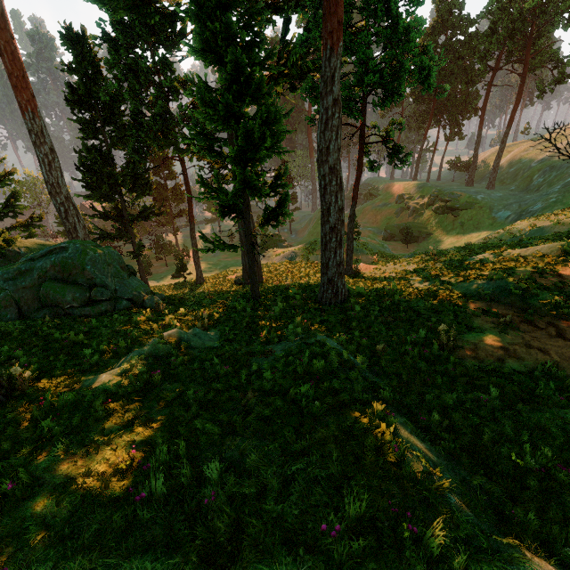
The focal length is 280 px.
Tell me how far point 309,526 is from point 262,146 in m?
11.2

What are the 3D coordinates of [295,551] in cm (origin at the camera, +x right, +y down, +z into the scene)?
(9, 245, 261)

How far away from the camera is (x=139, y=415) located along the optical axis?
5066 millimetres

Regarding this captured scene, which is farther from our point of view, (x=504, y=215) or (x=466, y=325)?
(x=504, y=215)

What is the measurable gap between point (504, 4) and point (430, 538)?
57.0m

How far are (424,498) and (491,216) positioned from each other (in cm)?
4664

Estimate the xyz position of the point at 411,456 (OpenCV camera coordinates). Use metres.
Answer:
(1.74, 2.36, 3.93)

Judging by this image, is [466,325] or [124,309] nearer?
[466,325]

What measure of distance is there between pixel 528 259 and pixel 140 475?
16786 mm

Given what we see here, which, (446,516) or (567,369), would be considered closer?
(446,516)

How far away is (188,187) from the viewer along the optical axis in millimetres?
30734

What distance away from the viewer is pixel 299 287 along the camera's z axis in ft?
54.1

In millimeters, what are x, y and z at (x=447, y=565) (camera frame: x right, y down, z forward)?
(1453, 2503, 2547)

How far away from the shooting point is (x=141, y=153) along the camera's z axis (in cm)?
2456

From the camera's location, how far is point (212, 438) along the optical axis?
4078 mm

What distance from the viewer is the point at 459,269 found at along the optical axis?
1476 centimetres

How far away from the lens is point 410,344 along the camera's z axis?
303 inches

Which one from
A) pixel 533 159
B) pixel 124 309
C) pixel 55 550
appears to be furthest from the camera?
pixel 533 159

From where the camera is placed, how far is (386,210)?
54656mm

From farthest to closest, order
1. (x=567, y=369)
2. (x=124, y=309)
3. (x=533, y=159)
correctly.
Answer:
(x=533, y=159) → (x=124, y=309) → (x=567, y=369)

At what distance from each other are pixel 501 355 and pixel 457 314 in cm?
244

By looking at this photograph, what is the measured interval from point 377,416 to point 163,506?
3.03 metres

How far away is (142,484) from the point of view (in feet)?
10.8
